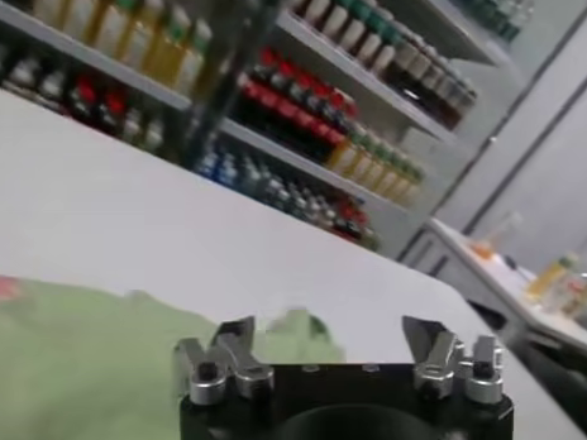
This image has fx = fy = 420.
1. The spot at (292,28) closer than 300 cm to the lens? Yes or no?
yes
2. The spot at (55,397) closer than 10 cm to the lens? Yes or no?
no
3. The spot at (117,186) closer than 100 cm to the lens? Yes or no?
yes
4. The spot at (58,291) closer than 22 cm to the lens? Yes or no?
no
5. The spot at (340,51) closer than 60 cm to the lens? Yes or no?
no
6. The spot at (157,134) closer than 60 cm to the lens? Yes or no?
no
